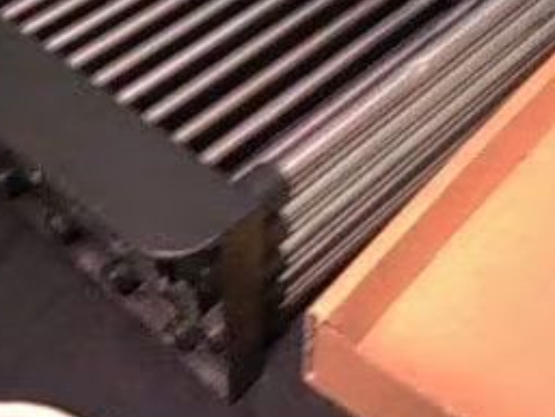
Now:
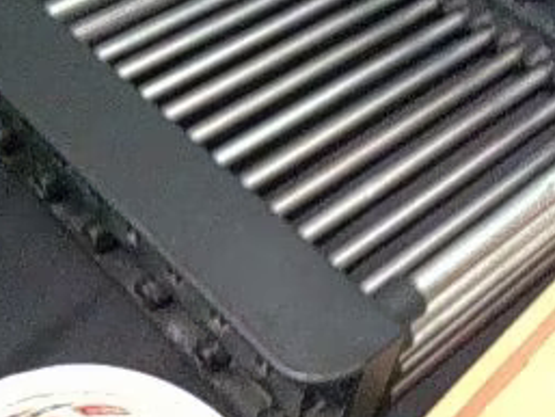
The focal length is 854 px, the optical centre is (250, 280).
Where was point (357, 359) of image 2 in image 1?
[211, 234]
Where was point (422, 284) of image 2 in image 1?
[286, 168]
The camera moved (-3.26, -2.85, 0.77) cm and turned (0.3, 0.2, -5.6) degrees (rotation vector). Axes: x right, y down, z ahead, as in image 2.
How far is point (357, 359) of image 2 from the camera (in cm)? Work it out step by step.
Match in image 1: (211, 234)
Lens distortion: small
With the camera's turn undone = (211, 234) rotated by (-0.3, -0.2, 5.6) degrees = (212, 235)
Shift in x = 212 − 357 = -145 px
Pixels from centre = 212 − 250 = -38 px
Depth = (focal length × move right − pixels from centre × move ahead) ÷ shift = (854 × (-3.26) − (-38) × 0.77) ÷ (-145) = (-2784.04 − (-29.26)) ÷ (-145) = -2754.78 ÷ (-145) = 19.0 cm
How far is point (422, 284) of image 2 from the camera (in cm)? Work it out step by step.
Match in image 1: (286, 168)
Lens distortion: small
With the camera's turn undone = (286, 168) rotated by (-0.3, -0.2, 5.6) degrees = (294, 176)
Shift in x = 294 − 422 = -128 px
Pixels from centre = 294 − 250 = 44 px
Depth = (focal length × move right − pixels from centre × move ahead) ÷ shift = (854 × (-3.26) − 44 × 0.77) ÷ (-128) = (-2784.04 − 33.88) ÷ (-128) = -2817.92 ÷ (-128) = 22.0 cm
